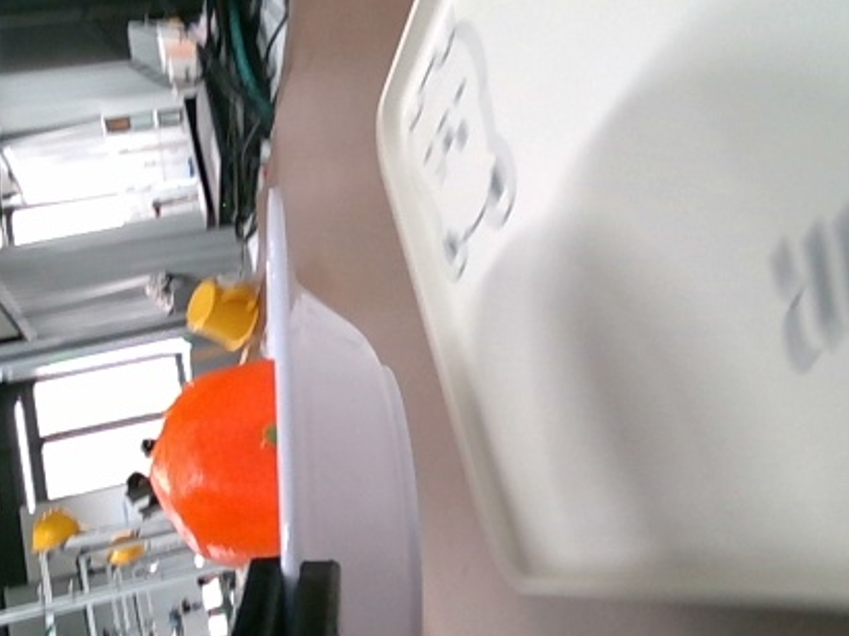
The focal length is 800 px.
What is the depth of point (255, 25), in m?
0.877
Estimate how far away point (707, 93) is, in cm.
20.9
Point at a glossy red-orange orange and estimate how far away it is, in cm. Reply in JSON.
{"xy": [215, 449], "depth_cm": 23.9}
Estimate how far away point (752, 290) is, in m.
0.206
